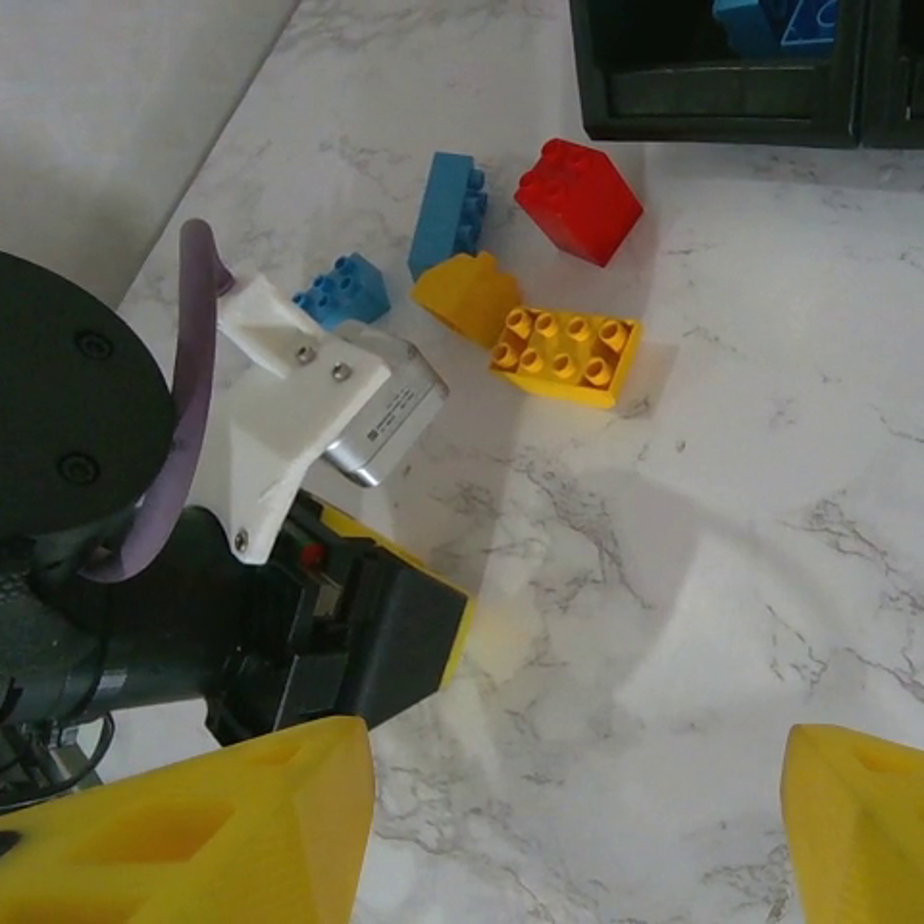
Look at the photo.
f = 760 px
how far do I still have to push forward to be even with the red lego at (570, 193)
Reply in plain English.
Along where the gripper points, the separation between its tips and the red lego at (570, 193) is 25.1 cm.

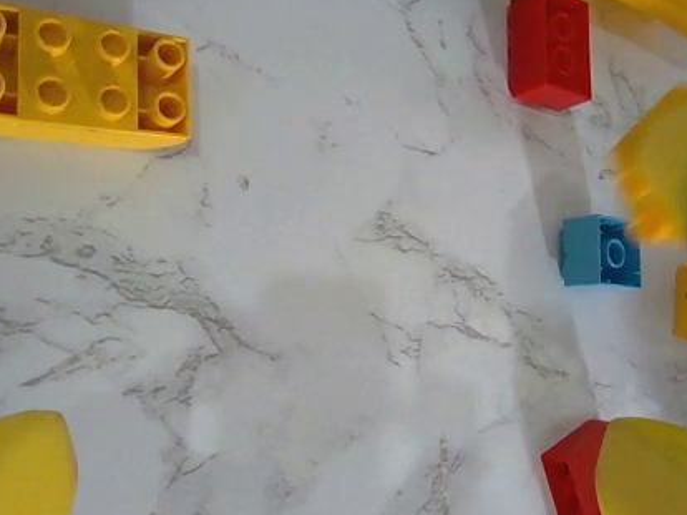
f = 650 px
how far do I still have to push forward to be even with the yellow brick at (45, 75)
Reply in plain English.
Along where the gripper points, the separation between its tips and the yellow brick at (45, 75) is 10.4 cm.

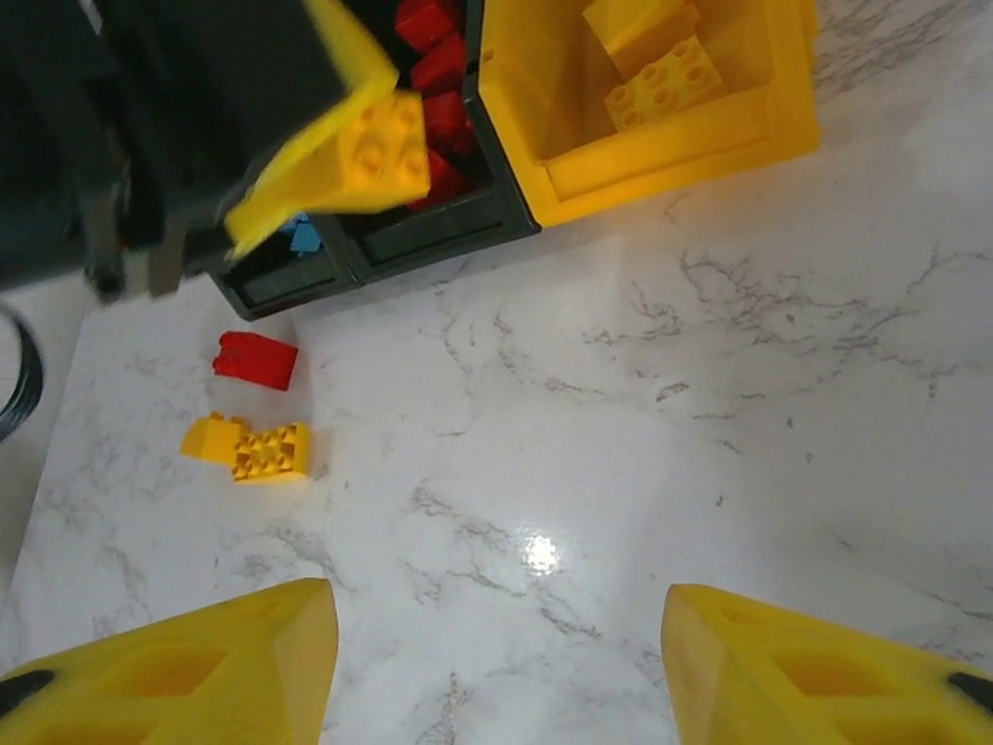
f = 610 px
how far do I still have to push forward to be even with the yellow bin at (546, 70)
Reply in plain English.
Along where the gripper points, the separation between its tips and the yellow bin at (546, 70) is 25.8 cm.

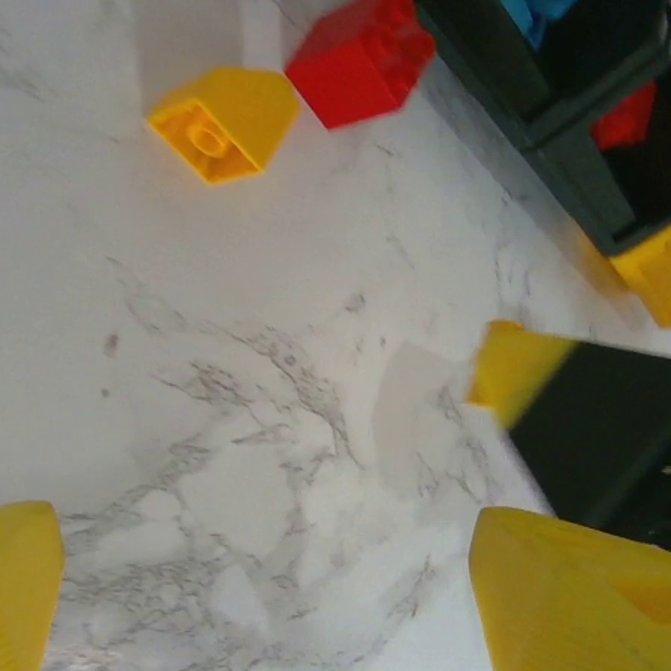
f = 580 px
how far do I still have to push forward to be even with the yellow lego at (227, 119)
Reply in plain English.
Along where the gripper points, the separation between its tips and the yellow lego at (227, 119) is 11.7 cm.

